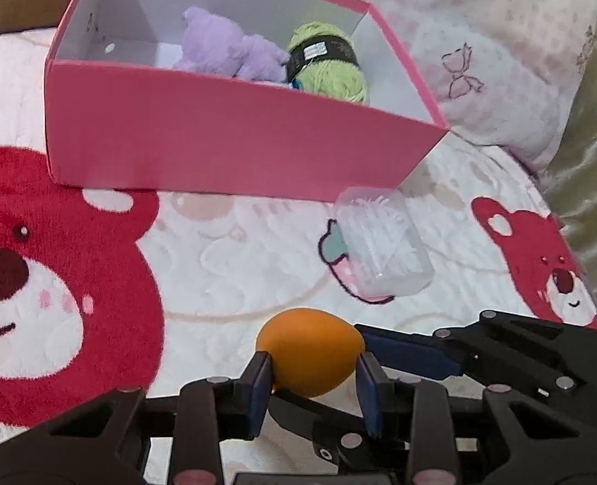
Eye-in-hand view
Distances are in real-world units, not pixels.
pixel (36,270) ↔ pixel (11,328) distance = 4.0 centimeters
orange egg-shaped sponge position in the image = (310,359)
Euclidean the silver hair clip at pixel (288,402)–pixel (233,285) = Not visible
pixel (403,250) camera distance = 31.6 centimeters
